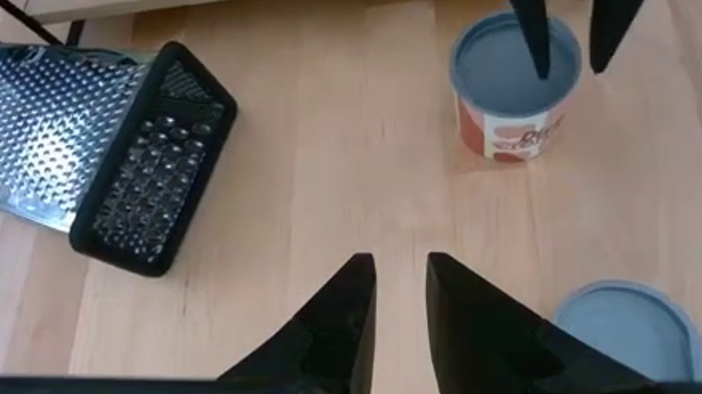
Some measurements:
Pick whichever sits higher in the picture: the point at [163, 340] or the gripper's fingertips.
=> the gripper's fingertips
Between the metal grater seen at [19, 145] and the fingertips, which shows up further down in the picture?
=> the fingertips
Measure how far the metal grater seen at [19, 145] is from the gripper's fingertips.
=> 0.286 m
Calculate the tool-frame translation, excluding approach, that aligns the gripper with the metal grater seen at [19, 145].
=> 0.206 m to the left, 0.028 m down
